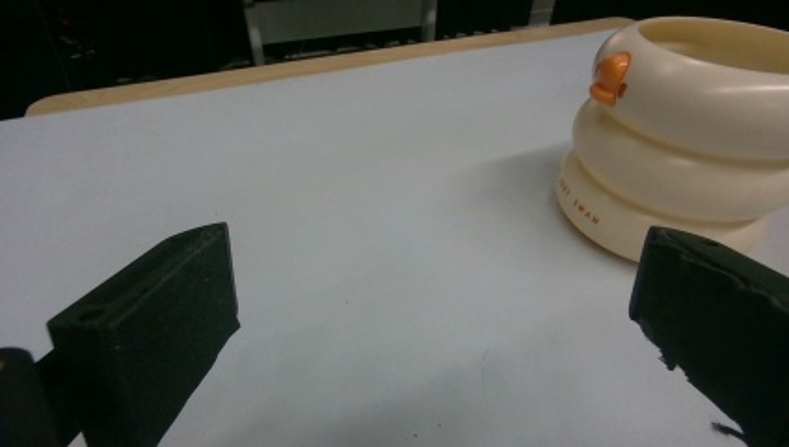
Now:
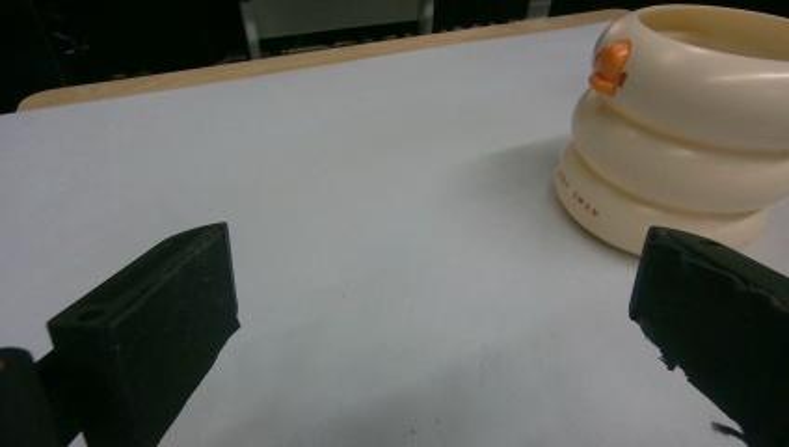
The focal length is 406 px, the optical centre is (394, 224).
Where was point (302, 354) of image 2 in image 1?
[305, 359]
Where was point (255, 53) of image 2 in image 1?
[259, 58]
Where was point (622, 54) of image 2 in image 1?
[622, 66]
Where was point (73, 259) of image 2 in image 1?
[80, 263]
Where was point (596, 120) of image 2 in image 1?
[597, 129]
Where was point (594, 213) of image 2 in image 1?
[594, 220]
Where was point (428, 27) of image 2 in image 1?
[431, 33]
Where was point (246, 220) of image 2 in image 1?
[251, 225]
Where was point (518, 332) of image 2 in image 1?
[519, 338]
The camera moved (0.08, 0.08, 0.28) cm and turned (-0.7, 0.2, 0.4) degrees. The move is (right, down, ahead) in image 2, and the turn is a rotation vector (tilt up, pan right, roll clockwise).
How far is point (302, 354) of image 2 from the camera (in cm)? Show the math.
Same point in image 1: (305, 359)
Lens distortion: small
Without the rotation = (305, 359) rotated by (0.7, -0.2, -0.4) degrees = (305, 354)
Disparity in x = 305 − 302 = 3 px, too small to triangulate
Depth ≈ 16.6 cm
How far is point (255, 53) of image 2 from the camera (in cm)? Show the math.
Same point in image 1: (259, 58)
Lens distortion: small
Without the rotation = (259, 58) rotated by (0.7, -0.2, -0.4) degrees = (256, 53)
Disparity in x = 256 − 255 = 1 px, too small to triangulate
Depth ≈ 156.7 cm
